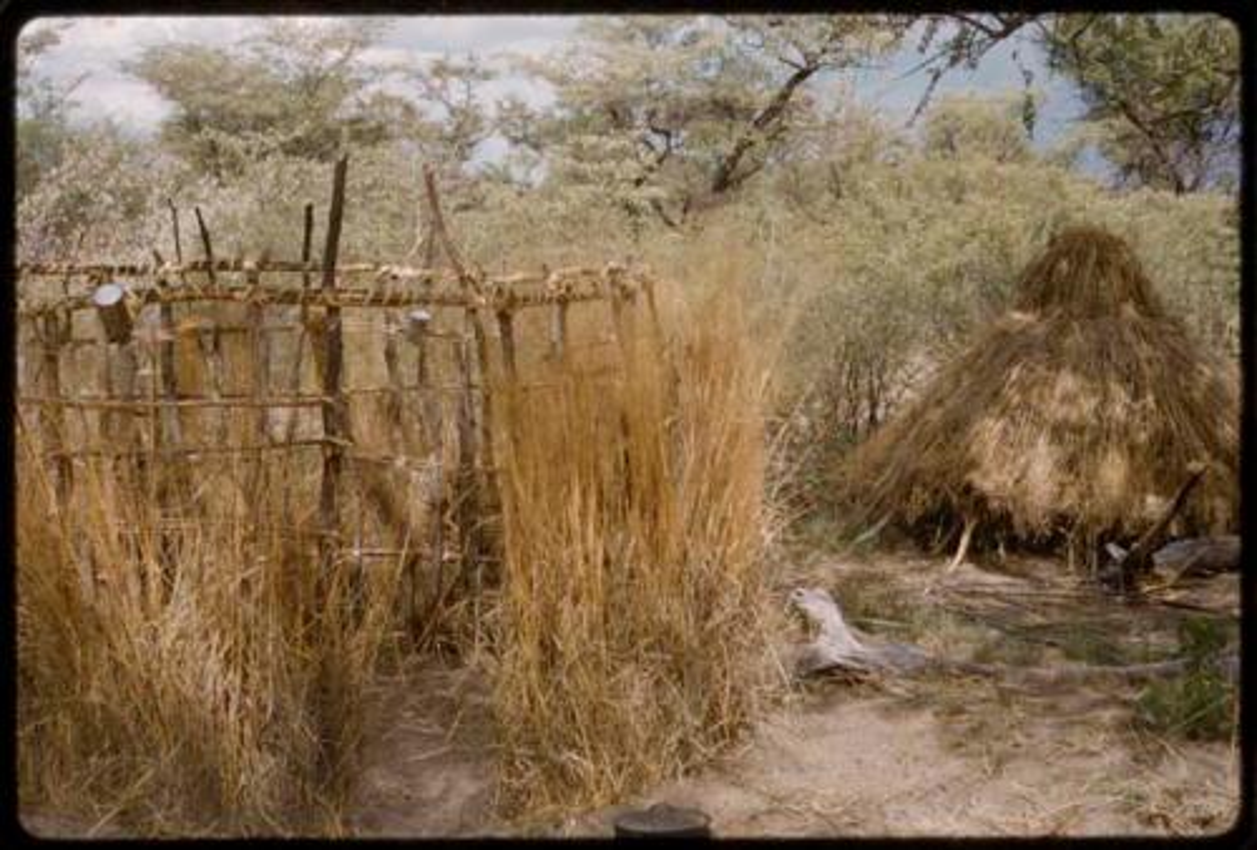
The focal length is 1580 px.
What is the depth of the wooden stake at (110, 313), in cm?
315.0
